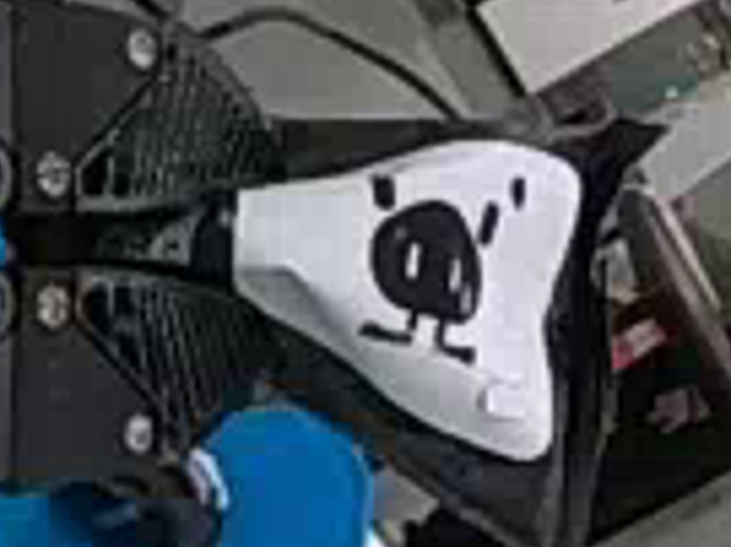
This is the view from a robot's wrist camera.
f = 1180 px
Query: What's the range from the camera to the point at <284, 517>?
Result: Approx. 64.6 cm.
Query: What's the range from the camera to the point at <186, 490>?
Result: Approx. 55.8 cm.
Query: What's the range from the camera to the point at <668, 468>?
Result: Approx. 198.1 cm.
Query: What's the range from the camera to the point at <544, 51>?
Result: Approx. 672.0 cm.
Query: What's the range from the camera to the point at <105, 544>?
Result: Approx. 57.0 cm.
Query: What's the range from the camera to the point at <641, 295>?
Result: Approx. 181.0 cm.
